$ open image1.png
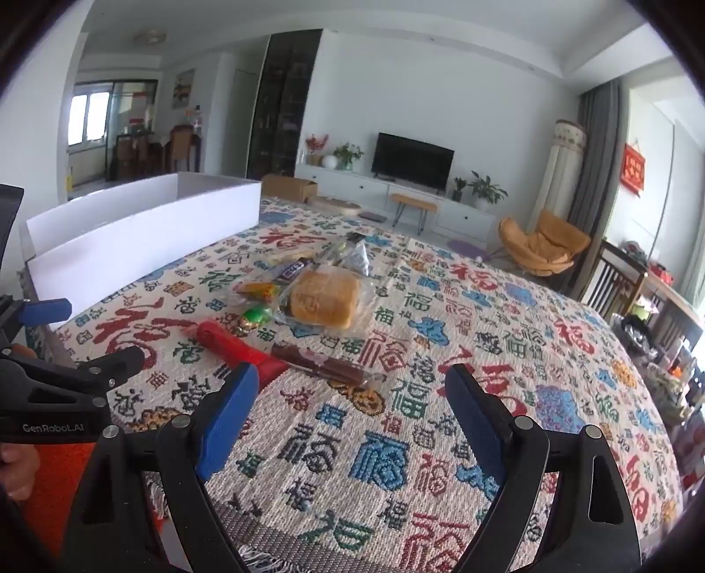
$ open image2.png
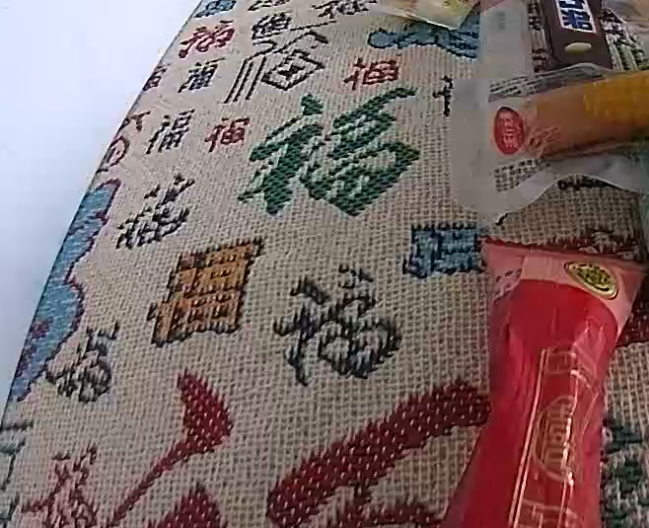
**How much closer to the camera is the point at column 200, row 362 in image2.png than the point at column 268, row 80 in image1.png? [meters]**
2.48 m.

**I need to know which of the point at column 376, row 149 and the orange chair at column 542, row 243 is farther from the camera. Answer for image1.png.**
The point at column 376, row 149.

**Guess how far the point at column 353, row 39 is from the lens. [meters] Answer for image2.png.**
About 0.27 m.

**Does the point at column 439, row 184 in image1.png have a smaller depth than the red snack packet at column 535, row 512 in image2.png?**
No.

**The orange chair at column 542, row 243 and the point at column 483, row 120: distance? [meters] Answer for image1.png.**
About 1.50 m.

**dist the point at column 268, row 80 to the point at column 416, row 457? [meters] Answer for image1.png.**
About 3.97 m.

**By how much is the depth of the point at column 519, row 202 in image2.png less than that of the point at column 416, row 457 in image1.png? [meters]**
0.04 m.

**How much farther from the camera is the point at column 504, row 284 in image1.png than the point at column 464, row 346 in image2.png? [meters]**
0.42 m.

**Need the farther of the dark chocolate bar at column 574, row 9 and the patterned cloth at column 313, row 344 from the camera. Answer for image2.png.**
The dark chocolate bar.

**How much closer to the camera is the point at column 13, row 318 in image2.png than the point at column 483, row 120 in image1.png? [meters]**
2.06 m.

